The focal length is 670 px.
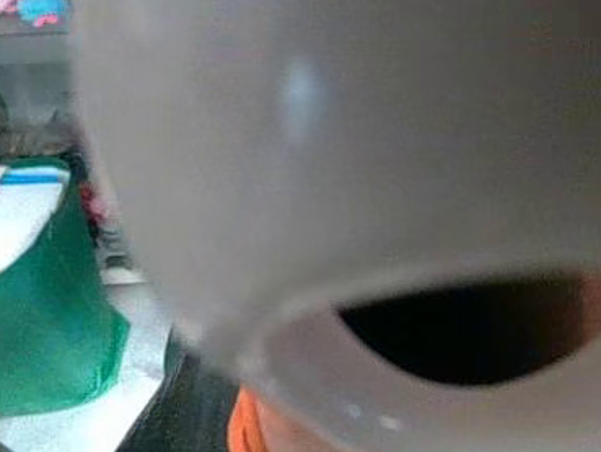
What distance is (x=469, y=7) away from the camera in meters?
0.048

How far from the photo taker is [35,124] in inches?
43.73

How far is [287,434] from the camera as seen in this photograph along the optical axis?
5.8cm

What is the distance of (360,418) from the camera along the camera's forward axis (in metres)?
0.053

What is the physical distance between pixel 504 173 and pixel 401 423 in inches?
0.83

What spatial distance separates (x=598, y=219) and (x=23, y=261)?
816 mm

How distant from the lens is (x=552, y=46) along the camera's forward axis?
0.156 ft

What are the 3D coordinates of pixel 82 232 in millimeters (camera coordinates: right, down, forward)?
(-302, 10, 924)

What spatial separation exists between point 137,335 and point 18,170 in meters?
0.300

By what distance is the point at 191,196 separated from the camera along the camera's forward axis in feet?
0.182

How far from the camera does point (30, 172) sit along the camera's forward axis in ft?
2.982

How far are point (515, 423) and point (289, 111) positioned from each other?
0.099 feet

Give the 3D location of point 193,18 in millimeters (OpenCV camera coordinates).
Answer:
(-8, -15, 50)

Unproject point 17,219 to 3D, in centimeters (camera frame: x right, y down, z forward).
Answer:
(-35.7, -0.8, 84.0)

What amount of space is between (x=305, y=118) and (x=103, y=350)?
95.5 cm

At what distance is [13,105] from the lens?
1.115m

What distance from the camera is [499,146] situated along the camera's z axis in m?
0.047

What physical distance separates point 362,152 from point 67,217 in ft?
2.915
